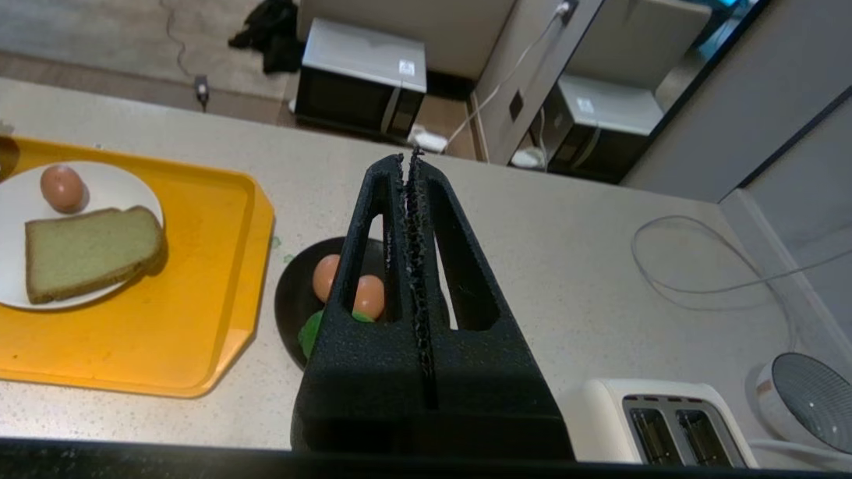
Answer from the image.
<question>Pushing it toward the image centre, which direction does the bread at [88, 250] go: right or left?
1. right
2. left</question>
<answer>1</answer>
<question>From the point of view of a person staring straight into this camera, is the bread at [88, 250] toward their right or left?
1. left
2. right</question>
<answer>2</answer>
